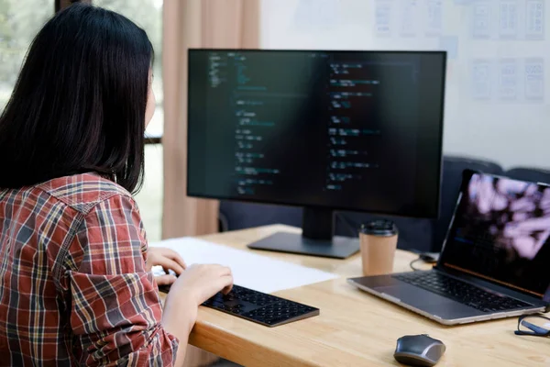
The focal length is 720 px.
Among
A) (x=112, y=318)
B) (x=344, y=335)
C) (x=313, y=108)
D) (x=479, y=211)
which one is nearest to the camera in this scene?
(x=112, y=318)

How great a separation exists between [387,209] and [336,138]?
0.69ft

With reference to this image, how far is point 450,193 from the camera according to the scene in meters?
2.03

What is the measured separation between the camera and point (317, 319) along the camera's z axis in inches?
49.9

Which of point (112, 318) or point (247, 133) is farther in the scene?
point (247, 133)

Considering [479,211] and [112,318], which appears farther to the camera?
[479,211]

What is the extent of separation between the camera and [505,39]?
2123mm

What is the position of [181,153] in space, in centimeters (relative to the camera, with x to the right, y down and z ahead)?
(-34, -11, 264)

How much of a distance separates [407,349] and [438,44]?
143cm

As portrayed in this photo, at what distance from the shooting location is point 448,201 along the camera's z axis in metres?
2.03

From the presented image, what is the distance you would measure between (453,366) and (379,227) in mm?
549

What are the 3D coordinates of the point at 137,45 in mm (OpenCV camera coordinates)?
(-221, -221, 1162)

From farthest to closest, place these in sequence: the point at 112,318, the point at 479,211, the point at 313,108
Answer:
the point at 313,108 → the point at 479,211 → the point at 112,318

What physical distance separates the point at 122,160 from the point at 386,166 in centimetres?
77

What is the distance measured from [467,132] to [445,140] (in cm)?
8

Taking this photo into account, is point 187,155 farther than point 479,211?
Yes

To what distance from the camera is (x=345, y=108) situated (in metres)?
1.74

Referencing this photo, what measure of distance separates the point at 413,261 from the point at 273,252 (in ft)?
1.11

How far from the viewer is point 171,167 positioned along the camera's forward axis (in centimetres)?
263

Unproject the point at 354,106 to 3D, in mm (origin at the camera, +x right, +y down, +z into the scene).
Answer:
(189, -182, 1728)

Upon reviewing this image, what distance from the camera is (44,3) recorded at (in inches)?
99.4

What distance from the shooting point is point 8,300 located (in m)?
1.07

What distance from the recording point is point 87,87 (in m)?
1.10
